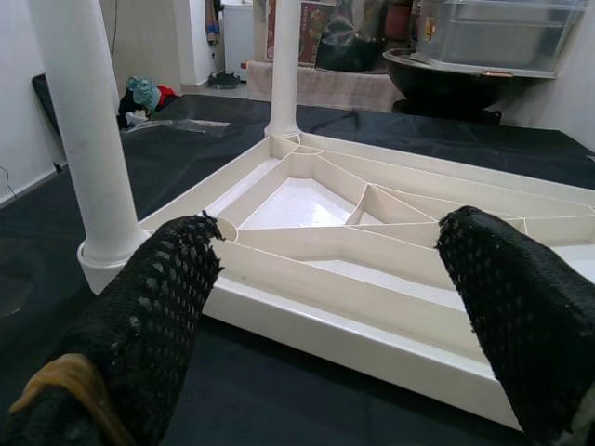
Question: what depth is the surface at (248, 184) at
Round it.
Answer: 44 cm.

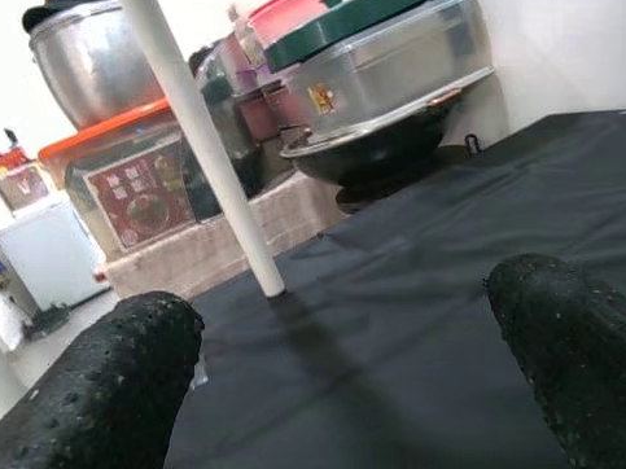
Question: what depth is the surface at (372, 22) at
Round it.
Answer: 86 cm.

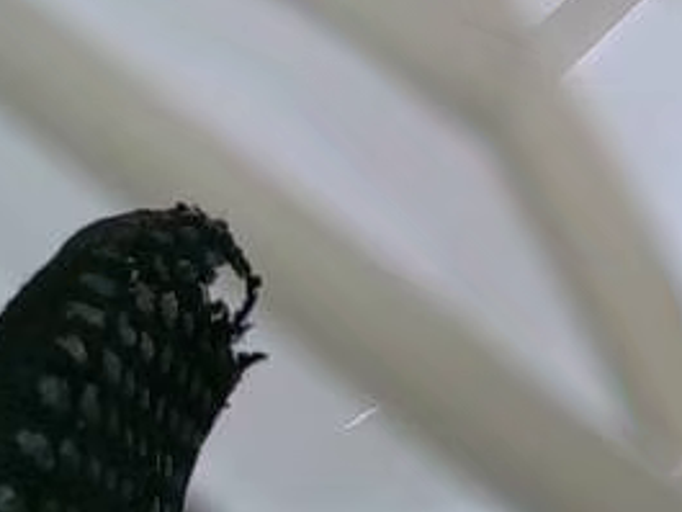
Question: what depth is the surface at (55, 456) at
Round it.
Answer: 7 cm.

